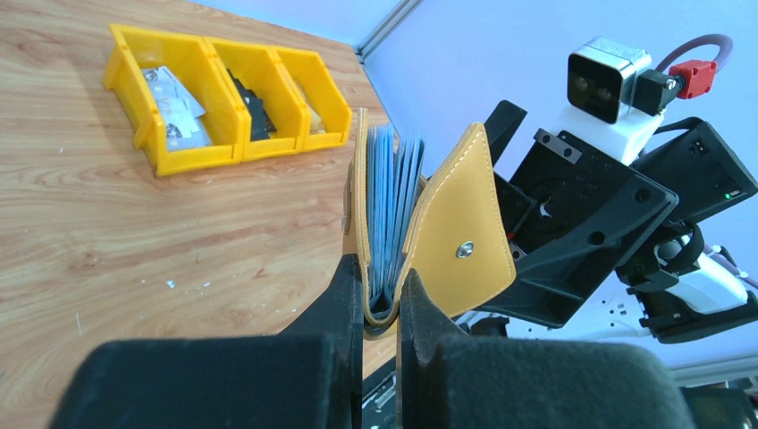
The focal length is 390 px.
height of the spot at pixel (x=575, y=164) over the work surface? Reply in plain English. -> The spot at pixel (x=575, y=164) is 0.421 meters above the work surface.
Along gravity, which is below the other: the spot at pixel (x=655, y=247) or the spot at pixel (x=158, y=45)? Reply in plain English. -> Of the spot at pixel (x=655, y=247) and the spot at pixel (x=158, y=45), the spot at pixel (x=158, y=45) is lower.
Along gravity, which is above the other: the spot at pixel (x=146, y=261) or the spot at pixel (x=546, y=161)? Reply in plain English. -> The one that's higher is the spot at pixel (x=546, y=161).
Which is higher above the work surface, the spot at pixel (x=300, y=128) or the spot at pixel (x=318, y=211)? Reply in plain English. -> The one that's higher is the spot at pixel (x=300, y=128).
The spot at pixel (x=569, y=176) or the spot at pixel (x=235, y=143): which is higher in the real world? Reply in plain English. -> Of the spot at pixel (x=569, y=176) and the spot at pixel (x=235, y=143), the spot at pixel (x=569, y=176) is higher.
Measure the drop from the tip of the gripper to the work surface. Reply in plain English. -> The tool tip's height over the work surface is 0.374 meters.
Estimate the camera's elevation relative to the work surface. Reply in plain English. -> The lens's height over the work surface is 0.472 meters.
